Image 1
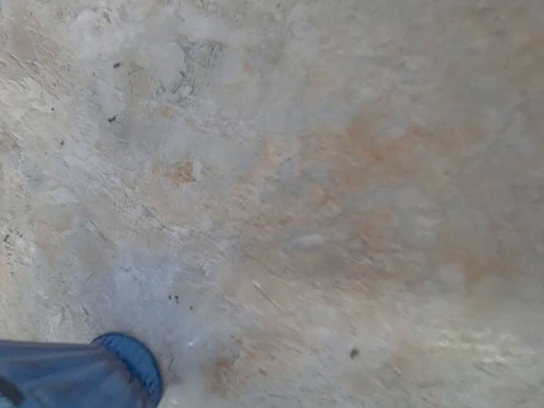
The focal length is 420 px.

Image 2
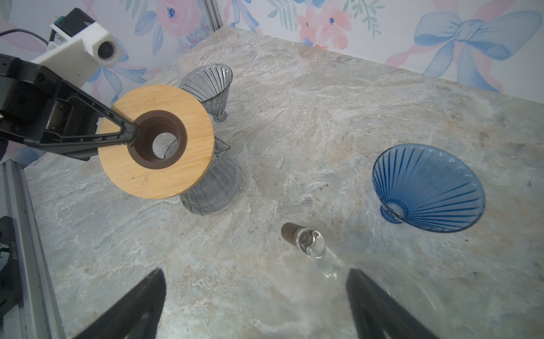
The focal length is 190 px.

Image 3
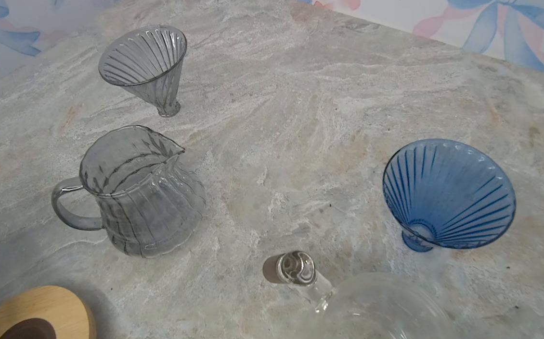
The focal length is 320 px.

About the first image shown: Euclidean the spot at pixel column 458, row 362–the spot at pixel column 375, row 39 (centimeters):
8.2
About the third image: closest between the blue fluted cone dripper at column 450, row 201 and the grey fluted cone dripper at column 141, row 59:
blue fluted cone dripper
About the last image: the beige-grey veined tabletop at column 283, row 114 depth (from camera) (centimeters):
43.9
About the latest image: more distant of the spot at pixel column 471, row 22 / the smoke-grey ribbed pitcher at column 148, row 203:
spot at pixel column 471, row 22
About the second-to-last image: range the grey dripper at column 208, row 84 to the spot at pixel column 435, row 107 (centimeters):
42.7
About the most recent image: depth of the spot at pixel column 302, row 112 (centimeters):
43.6
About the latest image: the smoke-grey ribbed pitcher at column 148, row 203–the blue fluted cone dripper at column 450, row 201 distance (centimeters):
26.7
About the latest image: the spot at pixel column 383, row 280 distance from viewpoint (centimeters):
29.1
